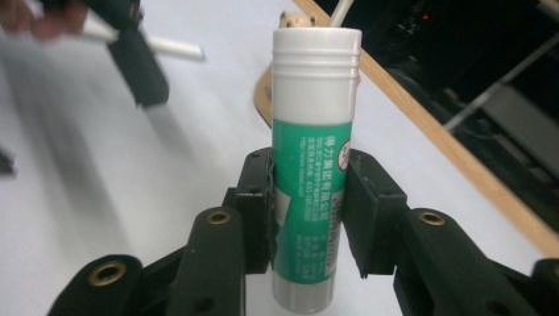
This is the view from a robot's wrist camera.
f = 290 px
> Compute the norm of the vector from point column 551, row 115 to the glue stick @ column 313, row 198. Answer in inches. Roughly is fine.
approx 67 inches
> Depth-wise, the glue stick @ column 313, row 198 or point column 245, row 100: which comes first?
I'd say the glue stick @ column 313, row 198.
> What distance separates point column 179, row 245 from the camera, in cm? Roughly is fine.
Maybe 19 centimetres.
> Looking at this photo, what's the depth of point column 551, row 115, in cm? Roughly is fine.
Roughly 128 centimetres.
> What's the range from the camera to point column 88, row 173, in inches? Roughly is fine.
I'd estimate 8 inches.
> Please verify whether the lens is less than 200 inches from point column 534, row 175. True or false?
True
